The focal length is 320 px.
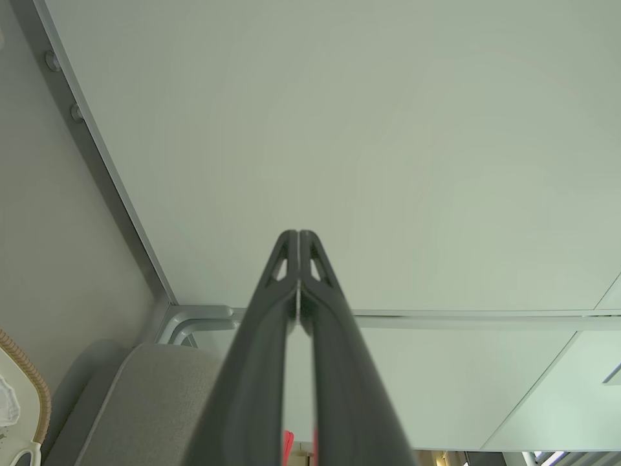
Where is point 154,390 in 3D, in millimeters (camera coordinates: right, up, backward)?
(-298, -304, -585)

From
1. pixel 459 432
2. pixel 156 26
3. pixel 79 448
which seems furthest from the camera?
pixel 459 432

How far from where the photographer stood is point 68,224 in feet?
1.903

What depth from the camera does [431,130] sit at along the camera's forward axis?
21.71 inches

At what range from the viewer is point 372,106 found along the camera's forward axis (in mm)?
531

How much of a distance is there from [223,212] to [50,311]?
1.218 feet

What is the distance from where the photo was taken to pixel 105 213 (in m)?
0.690

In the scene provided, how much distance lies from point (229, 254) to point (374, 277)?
0.356m

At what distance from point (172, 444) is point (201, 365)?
15.8 cm

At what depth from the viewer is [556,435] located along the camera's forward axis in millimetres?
1213

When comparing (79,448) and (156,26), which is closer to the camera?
(156,26)

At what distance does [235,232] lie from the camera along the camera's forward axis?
70.8 cm

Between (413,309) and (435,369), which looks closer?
(413,309)

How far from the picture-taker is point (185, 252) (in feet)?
2.457

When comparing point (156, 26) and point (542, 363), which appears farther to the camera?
point (542, 363)

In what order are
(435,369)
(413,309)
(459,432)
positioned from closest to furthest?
(413,309)
(435,369)
(459,432)

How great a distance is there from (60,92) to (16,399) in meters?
0.537

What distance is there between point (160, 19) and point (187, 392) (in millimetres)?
651

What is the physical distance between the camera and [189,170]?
0.613m

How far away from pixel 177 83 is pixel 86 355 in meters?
0.578

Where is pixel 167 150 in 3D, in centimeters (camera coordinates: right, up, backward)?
(-27.7, 16.1, -58.7)

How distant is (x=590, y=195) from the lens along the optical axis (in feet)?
1.987

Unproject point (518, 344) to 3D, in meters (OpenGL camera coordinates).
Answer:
(0.578, -0.311, -0.903)
